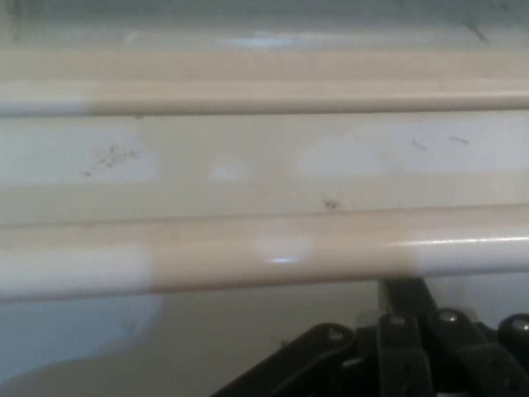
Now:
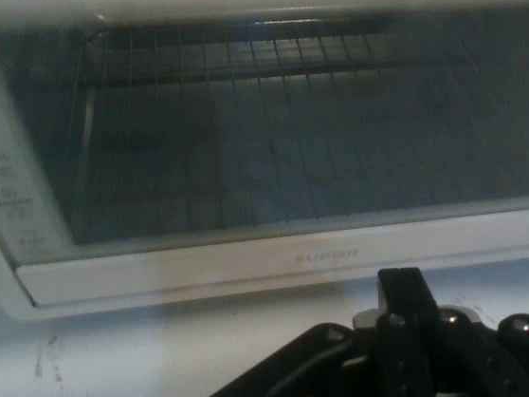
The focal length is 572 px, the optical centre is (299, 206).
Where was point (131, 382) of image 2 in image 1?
[92, 30]
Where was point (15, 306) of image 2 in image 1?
out of view
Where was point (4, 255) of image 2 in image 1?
out of view
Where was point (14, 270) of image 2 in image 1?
out of view
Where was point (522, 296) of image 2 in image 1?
out of view
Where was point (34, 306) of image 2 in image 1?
out of view
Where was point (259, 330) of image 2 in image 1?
out of view
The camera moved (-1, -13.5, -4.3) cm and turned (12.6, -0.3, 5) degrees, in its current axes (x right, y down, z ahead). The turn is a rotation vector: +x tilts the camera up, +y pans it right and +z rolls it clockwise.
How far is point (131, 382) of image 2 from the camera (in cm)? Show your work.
Match in image 1: (92, 30)
Lens distortion: small
Corrected for the turn = (92, 30) rotated by (-12.6, 0.3, -5) degrees = (95, 179)
Disparity in y = 179 - 382 = -203 px
Pixels from centre = 179 - 206 = -27 px
Depth = (focal length * move down - pixels from centre * move ahead) / disparity = (572 * (-13.5) - (-27) * (-4.3)) / (-203) = (-7722 - 116.1) / (-203) = -7838.1 / (-203) = 38.6 cm
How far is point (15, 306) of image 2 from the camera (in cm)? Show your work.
Match in image 1: out of view, so can't triangulate
Estimated depth ≈ 36.6 cm
